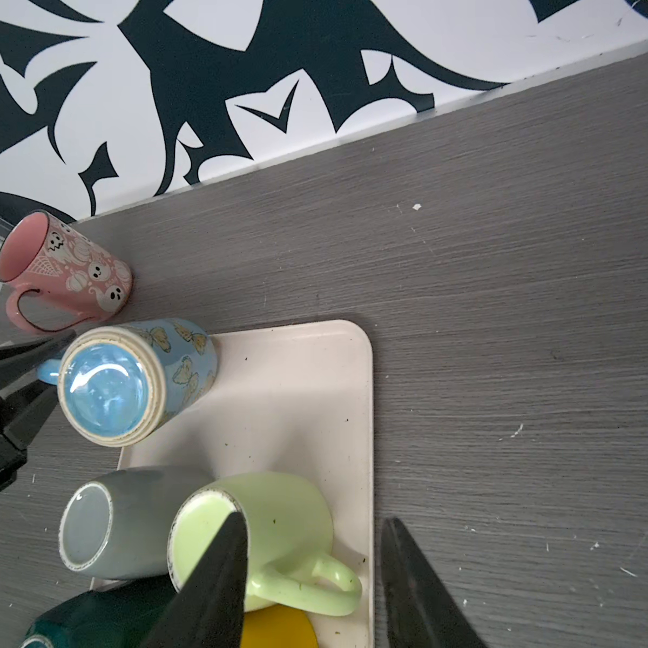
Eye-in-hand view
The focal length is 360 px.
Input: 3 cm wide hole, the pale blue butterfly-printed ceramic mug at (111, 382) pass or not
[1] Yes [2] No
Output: 2
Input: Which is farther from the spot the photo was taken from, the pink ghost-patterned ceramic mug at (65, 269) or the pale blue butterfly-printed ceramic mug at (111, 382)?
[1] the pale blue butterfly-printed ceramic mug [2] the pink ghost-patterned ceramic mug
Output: 2
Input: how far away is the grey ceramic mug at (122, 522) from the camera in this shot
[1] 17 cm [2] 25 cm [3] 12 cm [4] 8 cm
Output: 2
